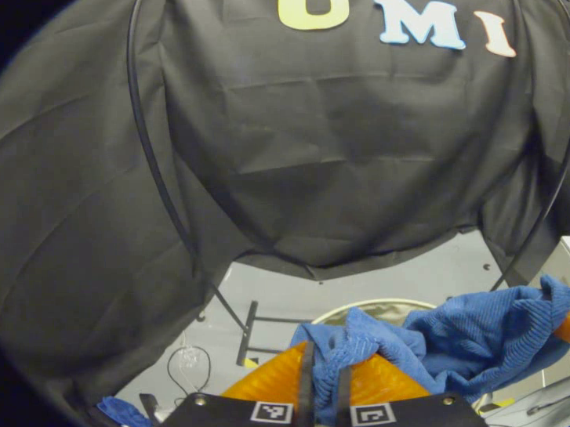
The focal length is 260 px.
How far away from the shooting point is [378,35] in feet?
1.736

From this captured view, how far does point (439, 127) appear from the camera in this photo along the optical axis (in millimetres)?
645

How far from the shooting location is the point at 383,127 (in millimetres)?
689

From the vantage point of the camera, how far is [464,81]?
0.545 meters

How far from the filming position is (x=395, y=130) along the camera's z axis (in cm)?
68.5

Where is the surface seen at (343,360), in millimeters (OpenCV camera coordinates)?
(23, 76, 93)

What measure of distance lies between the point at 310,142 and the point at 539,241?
3.922ft

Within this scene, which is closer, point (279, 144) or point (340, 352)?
point (340, 352)

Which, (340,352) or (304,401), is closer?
(304,401)

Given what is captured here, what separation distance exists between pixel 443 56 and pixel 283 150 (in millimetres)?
640

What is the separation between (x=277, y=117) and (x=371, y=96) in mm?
296

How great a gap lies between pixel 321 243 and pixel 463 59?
964 millimetres

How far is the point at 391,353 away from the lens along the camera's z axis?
10.3 centimetres

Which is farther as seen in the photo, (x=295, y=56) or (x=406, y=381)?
(x=295, y=56)

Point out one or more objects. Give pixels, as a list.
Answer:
- cloth (455,329)

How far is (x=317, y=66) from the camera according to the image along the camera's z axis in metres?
0.634

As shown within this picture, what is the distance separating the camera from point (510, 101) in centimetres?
53.2

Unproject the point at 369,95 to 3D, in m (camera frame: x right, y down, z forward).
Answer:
(0.238, -0.406, 0.642)
